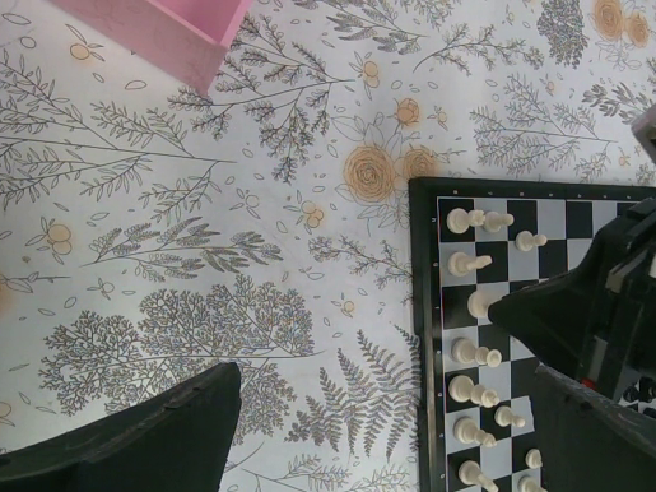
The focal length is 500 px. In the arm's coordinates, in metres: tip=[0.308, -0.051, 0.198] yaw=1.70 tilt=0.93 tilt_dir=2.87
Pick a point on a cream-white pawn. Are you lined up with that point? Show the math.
Cream-white pawn: at (469, 472)
Spot straight below the gripper: (246, 329)
Gap right in the image ≈ 0.164 m
Gap up in the image ≈ -0.112 m
Image right, in the arm's axes = (cos(yaw), sin(yaw)) = (cos(1.70), sin(1.70)) = (-0.129, 0.992)
Image up, in the arm's axes = (-sin(yaw), cos(yaw)) = (-0.992, -0.129)
Move = gap right · image right + gap up · image up = 0.164 · (-0.129, 0.992) + (-0.112) · (-0.992, -0.129) = (0.090, 0.177) m
Target = tip + move = (0.308, -0.051) + (0.090, 0.177) = (0.398, 0.126) m
Length of the move = √(0.090² + 0.177²) = 0.199 m
Lined up (within 0.02 m)? 0.199 ≥ 0.02, so no
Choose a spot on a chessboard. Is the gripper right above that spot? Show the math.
Chessboard: at (503, 491)
Spot straight below the gripper: (246, 329)
Gap right in the image ≈ 0.203 m
Gap up in the image ≈ -0.136 m
Image right, in the arm's axes = (cos(yaw), sin(yaw)) = (cos(1.70), sin(1.70)) = (-0.129, 0.992)
Image up, in the arm's axes = (-sin(yaw), cos(yaw)) = (-0.992, -0.129)
Move = gap right · image right + gap up · image up = 0.203 · (-0.129, 0.992) + (-0.136) · (-0.992, -0.129) = (0.109, 0.219) m
Target = tip + move = (0.308, -0.051) + (0.109, 0.219) = (0.417, 0.168) m
Length of the move = √(0.109² + 0.219²) = 0.245 m
Lined up (within 0.02 m)? 0.245 ≥ 0.02, so no
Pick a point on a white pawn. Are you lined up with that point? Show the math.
White pawn: at (460, 264)
Spot straight below the gripper: (246, 329)
Gap right in the image ≈ 0.145 m
Gap up in the image ≈ 0.045 m
Image right, in the arm's axes = (cos(yaw), sin(yaw)) = (cos(1.70), sin(1.70)) = (-0.129, 0.992)
Image up, in the arm's axes = (-sin(yaw), cos(yaw)) = (-0.992, -0.129)
Move = gap right · image right + gap up · image up = 0.145 · (-0.129, 0.992) + 0.045 · (-0.992, -0.129) = (-0.063, 0.138) m
Target = tip + move = (0.308, -0.051) + (-0.063, 0.138) = (0.245, 0.087) m
Length of the move = √((-0.063)² + 0.138²) = 0.152 m
Lined up (within 0.02 m)? 0.152 ≥ 0.02, so no
